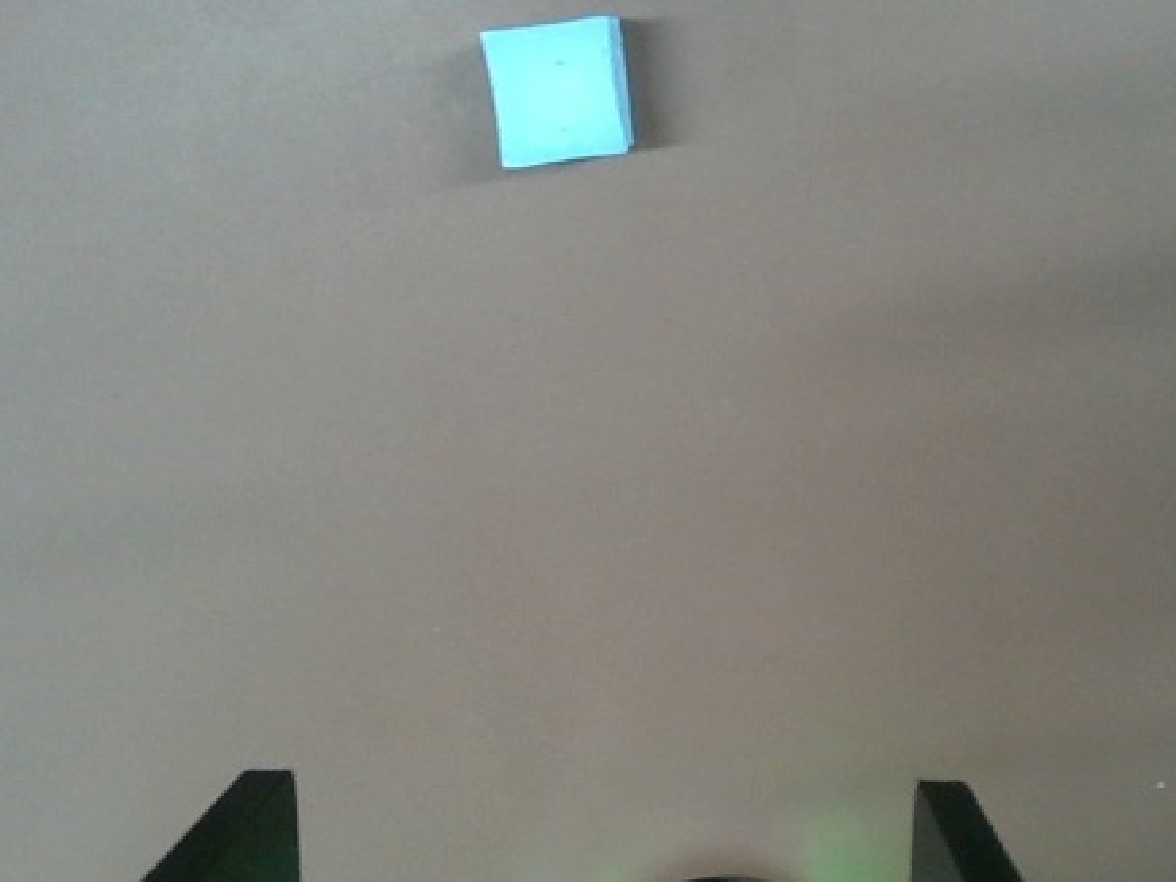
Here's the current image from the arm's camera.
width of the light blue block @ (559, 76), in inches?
2.4 in.
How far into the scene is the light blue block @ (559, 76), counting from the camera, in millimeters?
476 mm.
